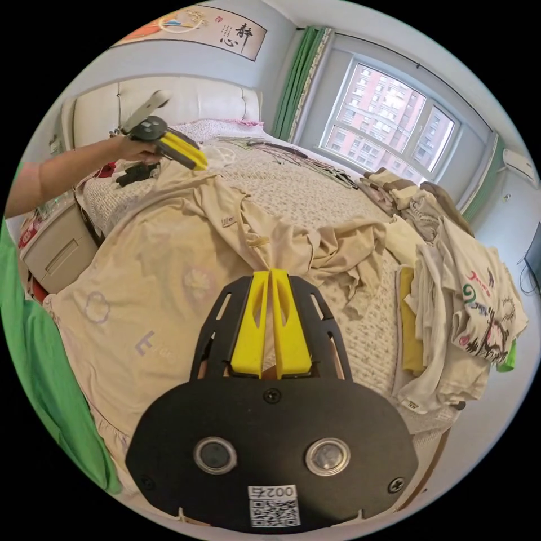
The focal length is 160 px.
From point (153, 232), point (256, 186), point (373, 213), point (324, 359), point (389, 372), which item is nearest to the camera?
point (324, 359)

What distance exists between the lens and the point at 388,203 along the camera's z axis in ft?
2.597

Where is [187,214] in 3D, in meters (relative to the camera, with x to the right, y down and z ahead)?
(-0.219, -0.155, 0.360)

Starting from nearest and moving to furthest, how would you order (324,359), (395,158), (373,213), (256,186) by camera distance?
(324,359)
(256,186)
(373,213)
(395,158)

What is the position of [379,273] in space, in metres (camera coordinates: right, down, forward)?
(0.276, -0.003, 0.358)

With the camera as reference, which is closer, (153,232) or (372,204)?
(153,232)

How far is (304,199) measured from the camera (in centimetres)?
59.7

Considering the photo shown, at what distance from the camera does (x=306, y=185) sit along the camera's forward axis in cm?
72.3

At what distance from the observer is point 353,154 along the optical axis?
2131mm

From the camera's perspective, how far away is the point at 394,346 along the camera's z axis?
27.4cm

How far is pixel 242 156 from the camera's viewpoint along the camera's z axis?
858mm

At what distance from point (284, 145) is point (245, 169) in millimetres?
1126

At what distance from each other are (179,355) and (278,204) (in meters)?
0.508

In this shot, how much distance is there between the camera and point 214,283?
279 millimetres

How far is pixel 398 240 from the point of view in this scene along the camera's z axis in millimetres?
491

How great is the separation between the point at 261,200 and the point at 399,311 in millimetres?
534

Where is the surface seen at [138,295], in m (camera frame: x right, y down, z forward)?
(-0.278, 0.042, 0.258)

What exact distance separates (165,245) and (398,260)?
72.7 centimetres

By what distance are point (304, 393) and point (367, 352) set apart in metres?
0.297

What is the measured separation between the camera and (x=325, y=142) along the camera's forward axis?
7.154 feet

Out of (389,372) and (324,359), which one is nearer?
(324,359)

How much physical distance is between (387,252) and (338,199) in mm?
389

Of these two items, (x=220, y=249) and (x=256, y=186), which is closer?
(x=220, y=249)
